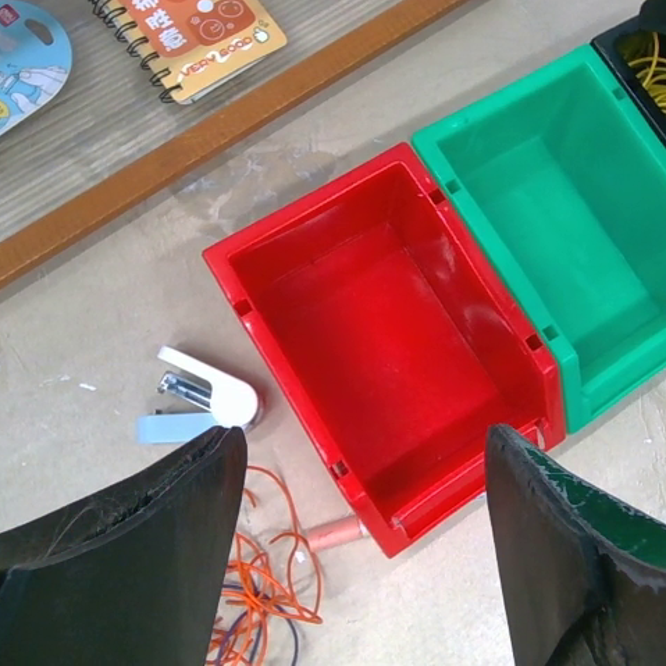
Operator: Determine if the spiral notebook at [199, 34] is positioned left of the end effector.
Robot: yes
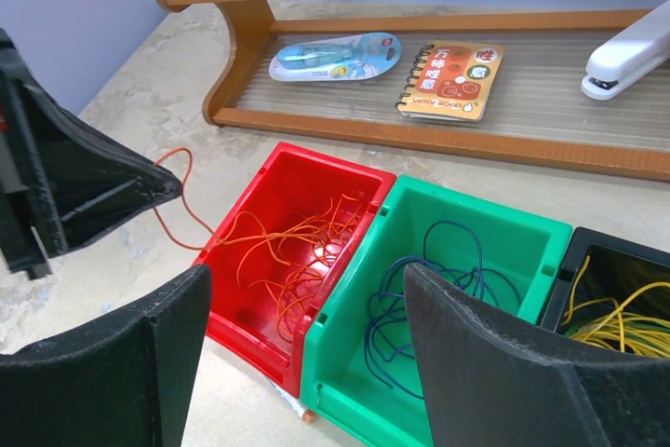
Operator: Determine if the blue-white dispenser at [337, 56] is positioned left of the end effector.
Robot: no
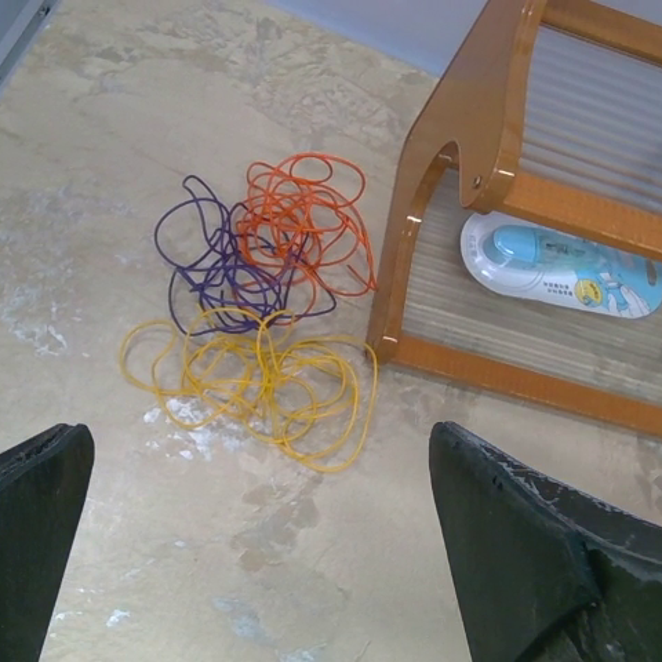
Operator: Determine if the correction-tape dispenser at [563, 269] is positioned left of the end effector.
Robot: no
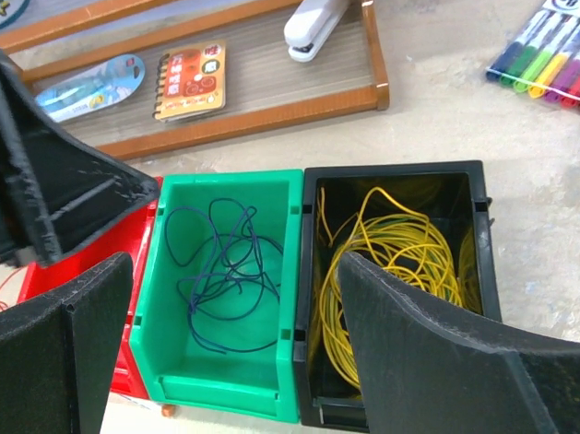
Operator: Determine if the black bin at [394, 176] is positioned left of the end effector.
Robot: no
